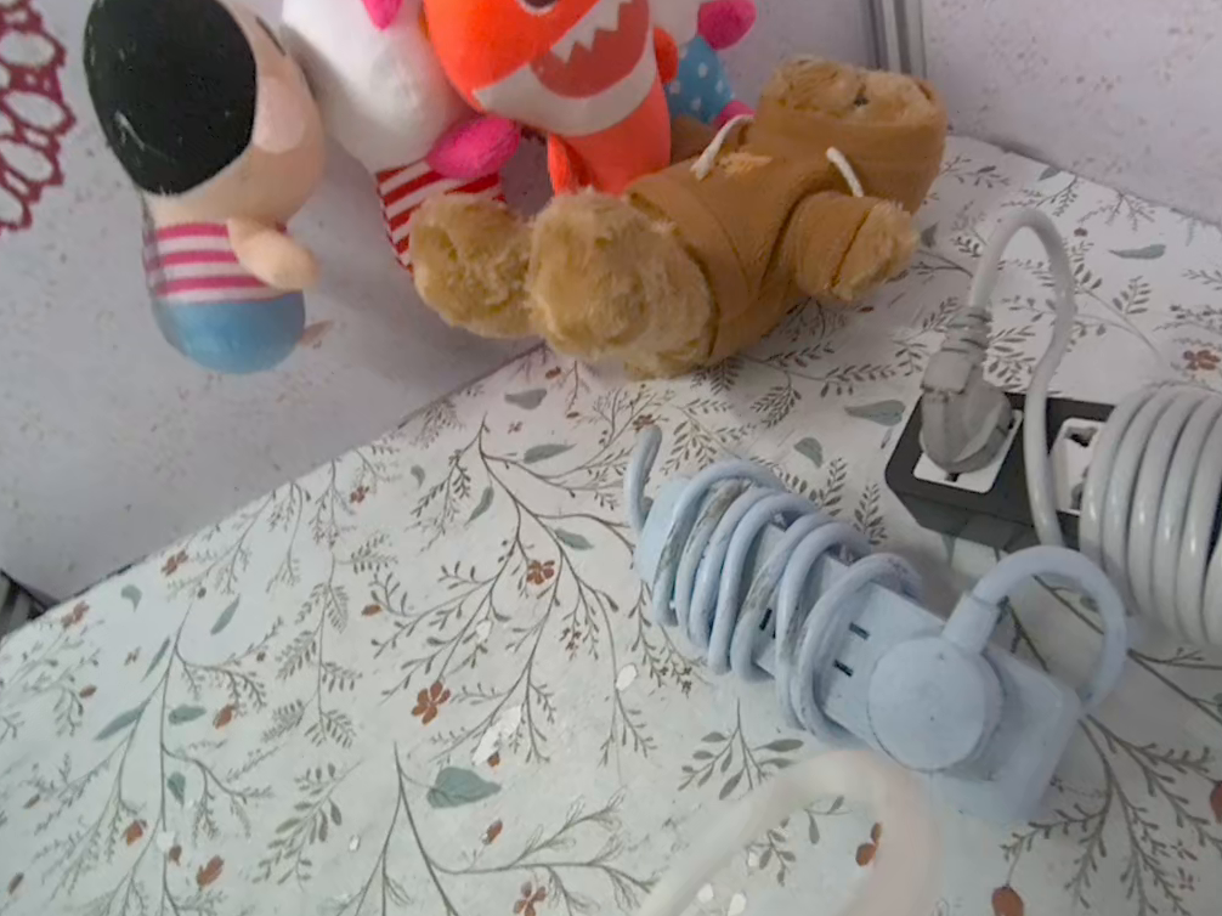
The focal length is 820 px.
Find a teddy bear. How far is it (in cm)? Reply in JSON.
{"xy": [650, 281], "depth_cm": 33.4}
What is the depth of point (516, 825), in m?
0.311
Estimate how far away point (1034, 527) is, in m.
0.280
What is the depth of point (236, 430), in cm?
58.1
